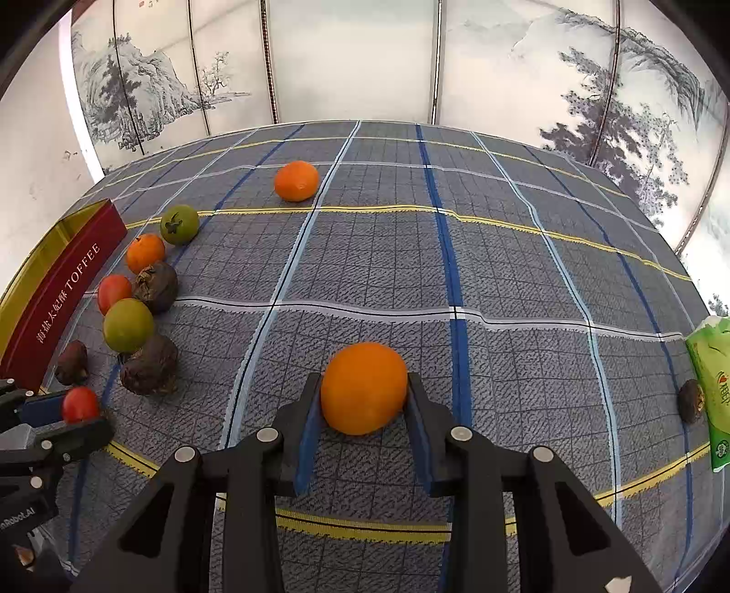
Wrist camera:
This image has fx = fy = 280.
What is the distance between the camera and the orange seen at [364, 388]?
99 mm

Is pixel [430, 420] at less than 150 mm from the camera?
yes

For this image, determine the depth of pixel [456, 258].
184 mm

Find the distance between pixel [395, 537] and the camera.
84 mm

Q: distance between the orange seen at [364, 388] and pixel [430, 420]?
27 mm

